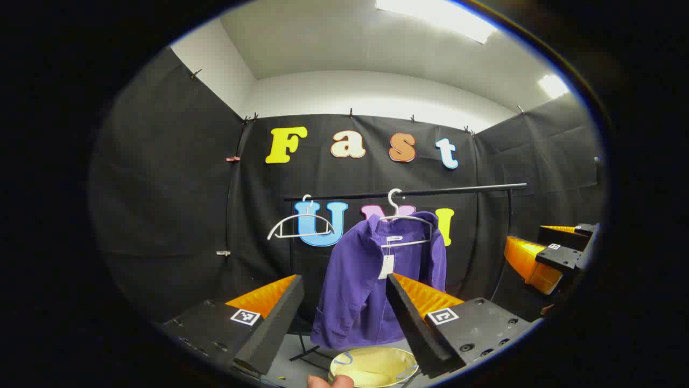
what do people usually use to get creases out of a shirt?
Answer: an iron or a steamer
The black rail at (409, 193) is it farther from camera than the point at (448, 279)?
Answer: No
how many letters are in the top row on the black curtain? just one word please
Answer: four
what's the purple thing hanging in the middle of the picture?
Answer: it's a purple jacket on a white hanger.
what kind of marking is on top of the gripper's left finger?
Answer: it's a small square black and white coded marker.
